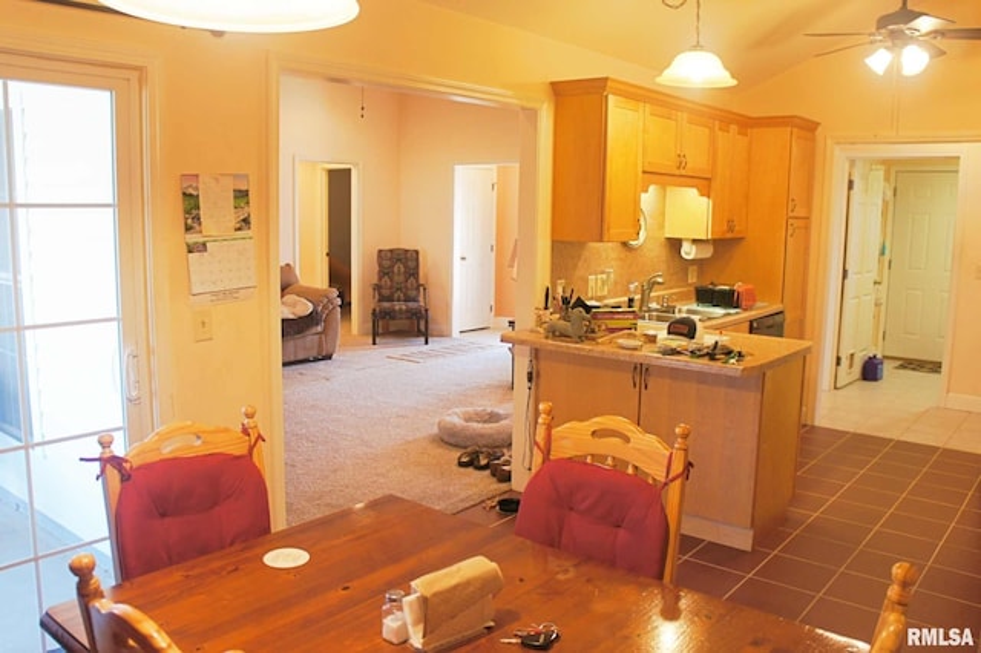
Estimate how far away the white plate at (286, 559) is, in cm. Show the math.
Edges: (262, 560), (310, 555)
Real span ≈ 11.5 cm
Span in the image = √((310 - 262)² + (560 - 555)²) = 48 px
Focal length ≈ 820 px
Depth = focal length · real span / span in the image = 820 · 11.5 / 48 = 196.5 cm
